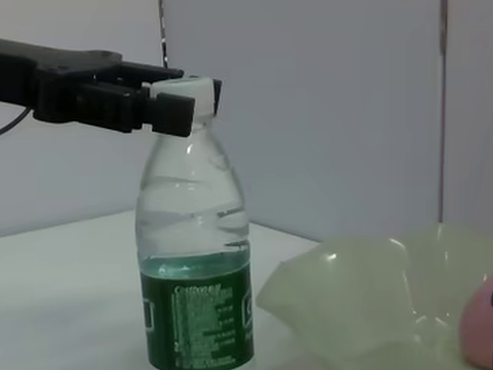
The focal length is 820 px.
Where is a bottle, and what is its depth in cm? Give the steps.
Pixel: (193, 222)
Endpoints: (139, 251), (249, 245)
Apparent span = sqrt((249 - 139)^2 + (251 - 245)^2) = 110 px
Physical span: about 5.7 cm
Depth = focal length * physical span / apparent span = 820 * 5.7 / 110 = 42.5 cm
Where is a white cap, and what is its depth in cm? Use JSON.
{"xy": [196, 87], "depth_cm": 40.2}
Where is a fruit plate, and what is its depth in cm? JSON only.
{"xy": [374, 305], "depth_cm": 52.9}
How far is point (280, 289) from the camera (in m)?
0.479
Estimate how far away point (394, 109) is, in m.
0.628
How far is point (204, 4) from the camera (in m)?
0.822
